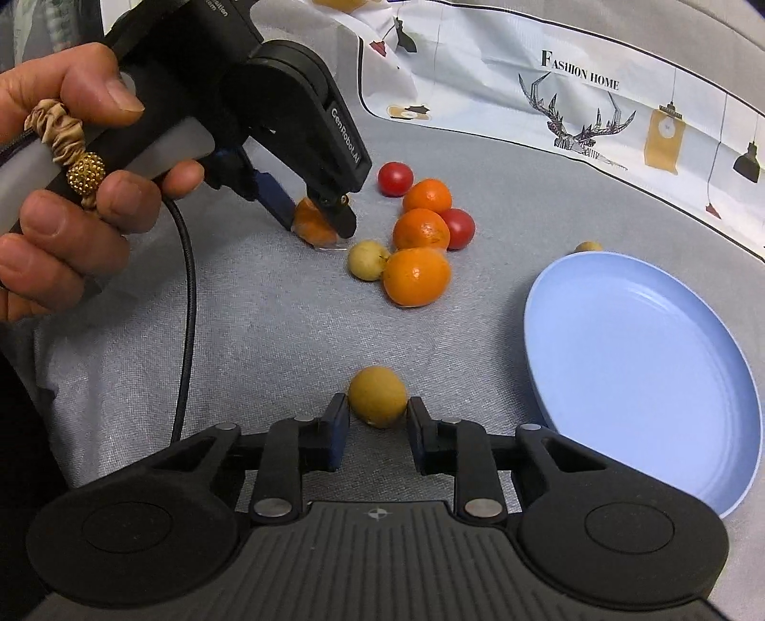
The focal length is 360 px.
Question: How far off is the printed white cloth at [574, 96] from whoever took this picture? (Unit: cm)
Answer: Somewhere near 39.9cm.

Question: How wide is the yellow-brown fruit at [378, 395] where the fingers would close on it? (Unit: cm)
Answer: Around 2.5cm, I'd say.

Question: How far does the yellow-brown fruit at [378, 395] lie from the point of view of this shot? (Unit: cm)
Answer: About 13.6cm from the camera.

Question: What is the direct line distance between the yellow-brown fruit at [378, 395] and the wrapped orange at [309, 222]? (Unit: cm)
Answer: Close to 15.0cm.

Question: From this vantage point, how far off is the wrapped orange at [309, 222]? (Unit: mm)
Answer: Roughly 239mm.

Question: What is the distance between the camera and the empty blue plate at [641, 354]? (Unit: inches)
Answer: About 7.6in from the camera.

